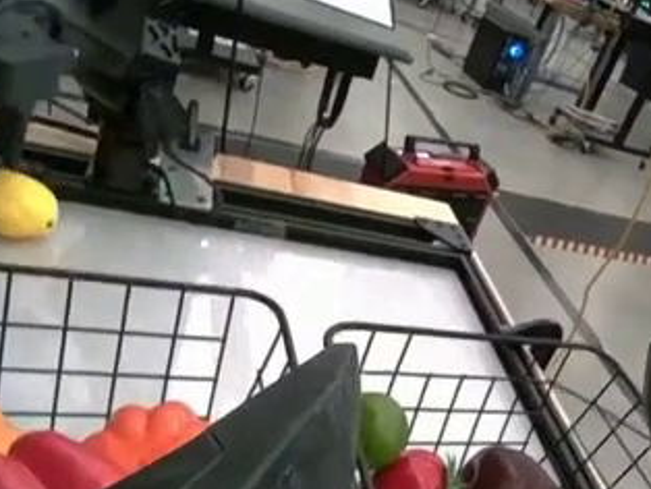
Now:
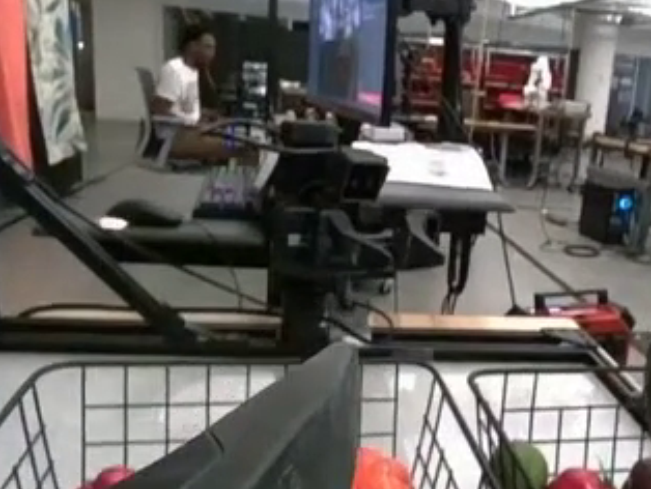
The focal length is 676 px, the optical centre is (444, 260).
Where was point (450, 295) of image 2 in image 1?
[318, 127]
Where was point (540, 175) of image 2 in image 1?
out of view
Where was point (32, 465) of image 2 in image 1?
out of view
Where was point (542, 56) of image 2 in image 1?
out of view
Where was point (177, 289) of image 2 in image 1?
out of view
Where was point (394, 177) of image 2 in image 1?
out of view
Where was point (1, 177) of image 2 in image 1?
out of view
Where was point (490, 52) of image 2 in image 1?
out of view
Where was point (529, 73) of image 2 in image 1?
out of view
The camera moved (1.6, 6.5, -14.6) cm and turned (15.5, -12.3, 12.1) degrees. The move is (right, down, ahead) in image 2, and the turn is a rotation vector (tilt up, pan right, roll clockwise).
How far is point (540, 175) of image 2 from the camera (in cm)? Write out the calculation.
Same point in image 1: out of view, so can't triangulate
Depth by eye ≈ 644.5 cm
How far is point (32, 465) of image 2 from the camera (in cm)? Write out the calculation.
Same point in image 1: out of view, so can't triangulate
Depth by eye ≈ 56.2 cm
